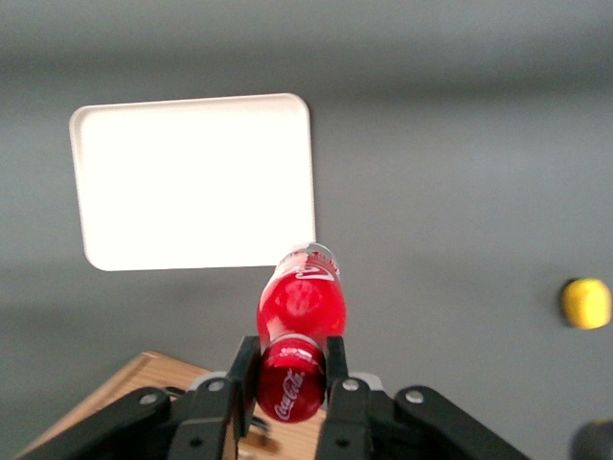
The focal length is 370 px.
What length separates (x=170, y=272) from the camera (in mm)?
612

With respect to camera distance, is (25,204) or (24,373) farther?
(24,373)

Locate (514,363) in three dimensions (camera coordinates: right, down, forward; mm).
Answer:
(342, 223, 613)

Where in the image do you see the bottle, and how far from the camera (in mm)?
[298, 307], 179 mm

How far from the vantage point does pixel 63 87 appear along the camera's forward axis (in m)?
0.576

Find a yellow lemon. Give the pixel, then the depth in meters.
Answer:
[585,303], 0.554 meters

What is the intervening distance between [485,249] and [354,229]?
0.211m

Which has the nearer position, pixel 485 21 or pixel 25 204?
pixel 485 21

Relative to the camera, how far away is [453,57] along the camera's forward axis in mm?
547

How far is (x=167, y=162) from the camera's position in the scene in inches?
23.04

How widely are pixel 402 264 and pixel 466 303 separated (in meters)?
0.124

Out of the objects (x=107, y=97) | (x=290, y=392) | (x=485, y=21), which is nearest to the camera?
(x=290, y=392)

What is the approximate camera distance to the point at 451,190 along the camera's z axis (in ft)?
1.887

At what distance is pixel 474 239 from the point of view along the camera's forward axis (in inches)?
23.04

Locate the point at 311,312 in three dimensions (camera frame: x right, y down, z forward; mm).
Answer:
(0, 40, 178)

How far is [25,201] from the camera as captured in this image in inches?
23.79

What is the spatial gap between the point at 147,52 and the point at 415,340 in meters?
0.628

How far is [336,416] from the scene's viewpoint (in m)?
0.092

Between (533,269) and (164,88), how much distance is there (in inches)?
25.67
